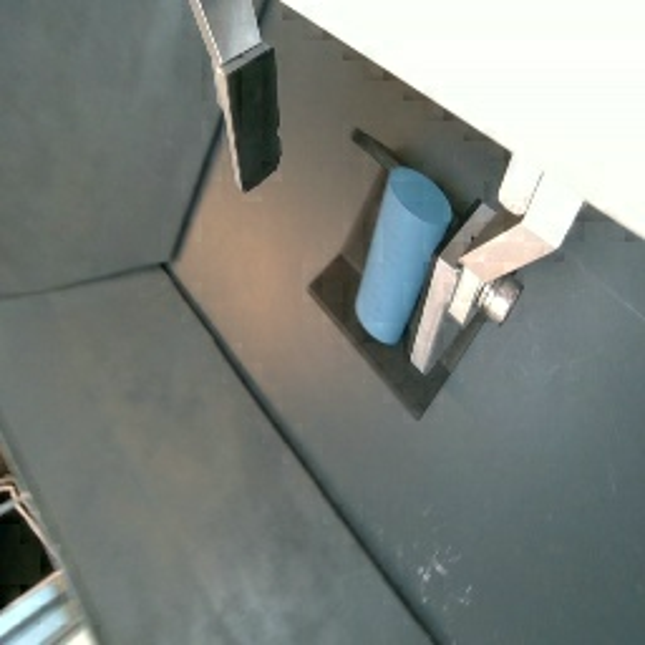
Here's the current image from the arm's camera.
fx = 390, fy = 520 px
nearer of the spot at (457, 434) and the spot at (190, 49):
The spot at (457, 434)
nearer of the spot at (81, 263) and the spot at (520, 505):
The spot at (520, 505)
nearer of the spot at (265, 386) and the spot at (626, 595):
The spot at (626, 595)
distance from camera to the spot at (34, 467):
381 mm
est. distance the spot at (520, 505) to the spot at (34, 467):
439 mm
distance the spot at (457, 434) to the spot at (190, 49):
352 mm
